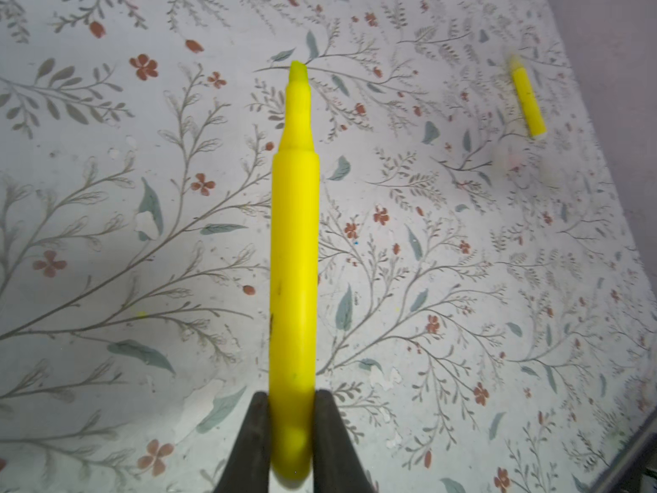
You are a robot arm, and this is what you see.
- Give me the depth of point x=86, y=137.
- 5.6 inches.
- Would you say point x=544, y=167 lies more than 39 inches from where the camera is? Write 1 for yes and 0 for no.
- 0
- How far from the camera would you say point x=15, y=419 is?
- 4.3 inches.
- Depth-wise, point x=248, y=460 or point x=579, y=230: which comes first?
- Point x=248, y=460.
